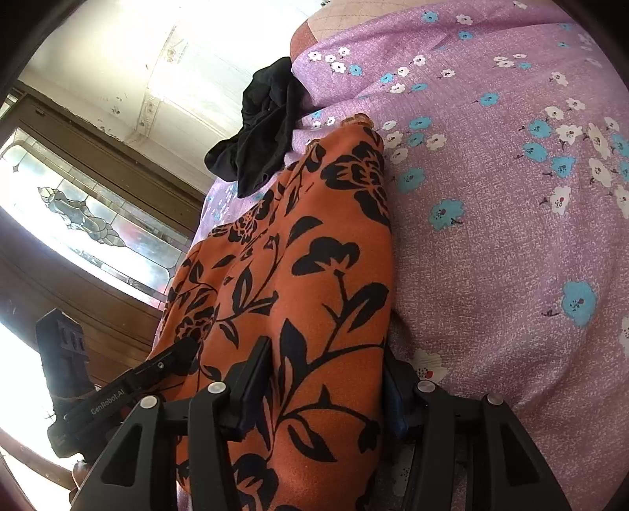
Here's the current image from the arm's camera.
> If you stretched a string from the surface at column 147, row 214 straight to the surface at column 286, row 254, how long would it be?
108.3 centimeters.
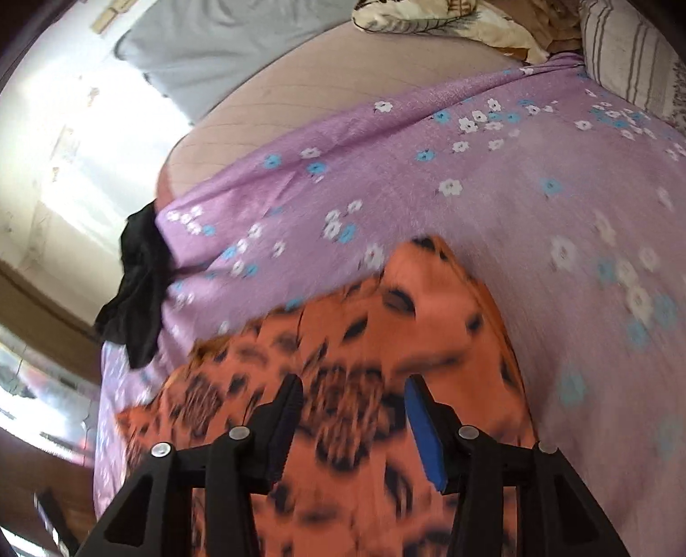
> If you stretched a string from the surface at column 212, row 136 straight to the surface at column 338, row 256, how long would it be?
32.6 centimeters.
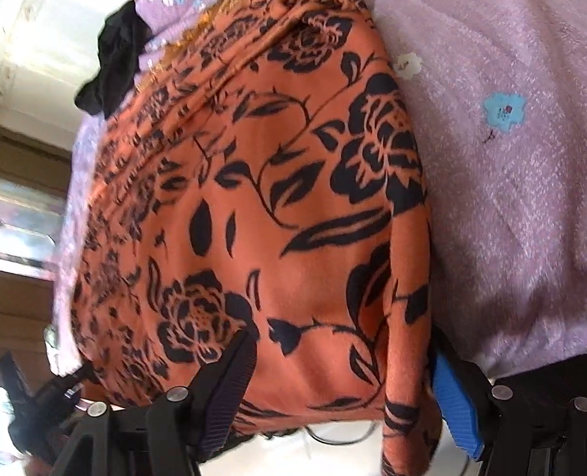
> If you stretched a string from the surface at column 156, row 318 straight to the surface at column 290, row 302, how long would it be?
10.9 centimeters.
